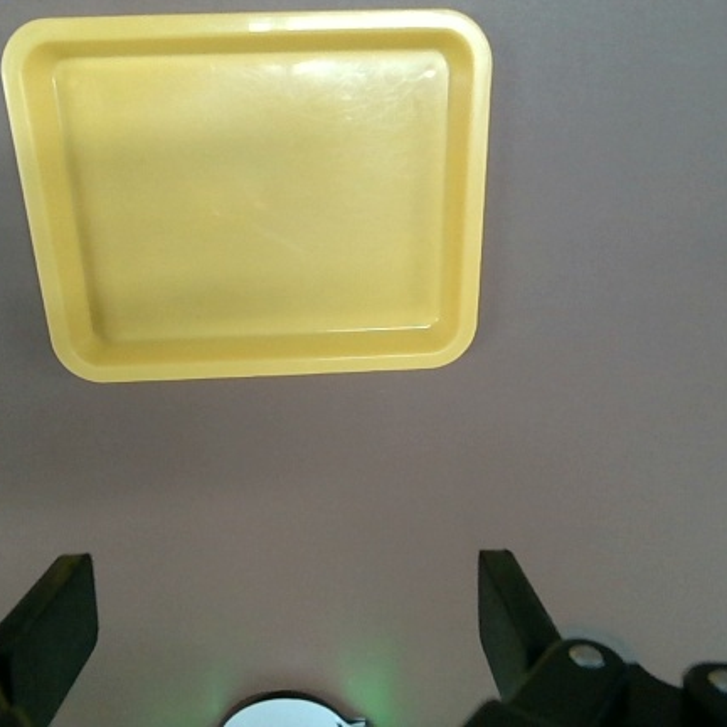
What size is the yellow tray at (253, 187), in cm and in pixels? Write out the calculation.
Actual span ≈ 32.8 cm
Edge pixels: (26, 201), (481, 189)
Span in the image = √((481 - 26)² + (201 - 189)²) = 455 px
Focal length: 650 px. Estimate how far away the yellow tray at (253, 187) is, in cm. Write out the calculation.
Depth = focal length · actual span / span in the image = 650 · 32.8 / 455 = 46.9 cm
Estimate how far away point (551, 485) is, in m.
0.598
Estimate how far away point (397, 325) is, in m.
0.539
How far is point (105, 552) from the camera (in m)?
0.606
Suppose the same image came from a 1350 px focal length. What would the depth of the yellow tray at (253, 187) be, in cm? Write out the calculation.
Depth = focal length · actual span / span in the image = 1350 · 32.8 / 455 = 97.3 cm
